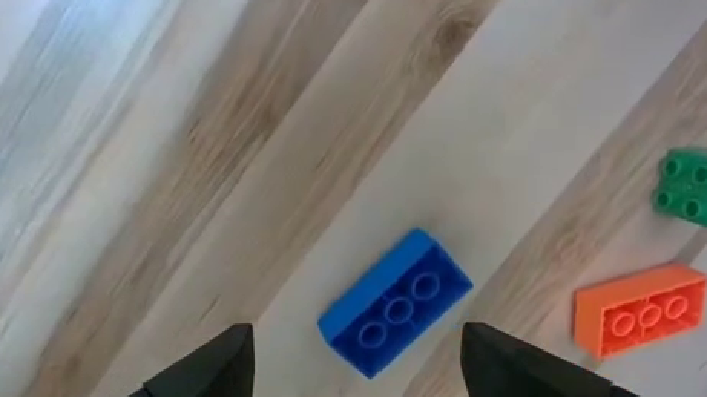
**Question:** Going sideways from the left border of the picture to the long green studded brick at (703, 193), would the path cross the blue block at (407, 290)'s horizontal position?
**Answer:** Yes.

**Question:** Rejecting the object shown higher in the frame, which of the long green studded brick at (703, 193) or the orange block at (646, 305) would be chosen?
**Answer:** The orange block.

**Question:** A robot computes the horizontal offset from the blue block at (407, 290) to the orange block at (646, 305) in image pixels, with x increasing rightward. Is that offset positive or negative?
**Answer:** Positive.

